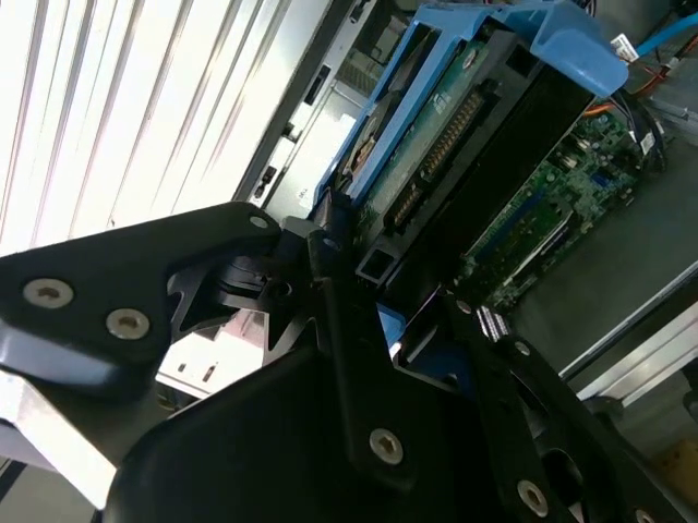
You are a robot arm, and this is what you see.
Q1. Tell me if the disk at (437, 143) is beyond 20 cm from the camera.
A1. no

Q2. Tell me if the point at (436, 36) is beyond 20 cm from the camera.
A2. no

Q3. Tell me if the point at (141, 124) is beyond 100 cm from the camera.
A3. no

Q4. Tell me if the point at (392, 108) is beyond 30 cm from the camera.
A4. no

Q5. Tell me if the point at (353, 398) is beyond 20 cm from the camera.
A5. no

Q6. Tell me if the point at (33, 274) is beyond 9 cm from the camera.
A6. no

